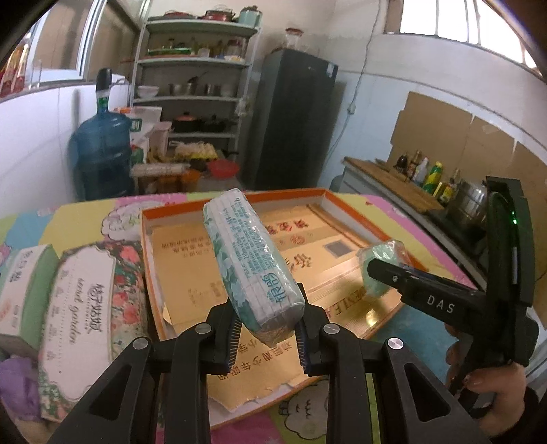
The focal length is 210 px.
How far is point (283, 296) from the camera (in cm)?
8.2
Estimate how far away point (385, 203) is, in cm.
47.9
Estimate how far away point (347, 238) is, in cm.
29.8
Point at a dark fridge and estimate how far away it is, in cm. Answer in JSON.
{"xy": [294, 115], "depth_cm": 164.5}
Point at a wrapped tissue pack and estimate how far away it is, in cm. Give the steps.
Pixel: (250, 260)
Endpoints: (223, 283), (279, 253)
Apparent size = √((279 - 223)² + (283 - 253)²) = 64 px
True size ≈ 2.8 cm
Distance from the camera = focal length · true size / apparent size = 210 · 2.8 / 64 = 9.2 cm
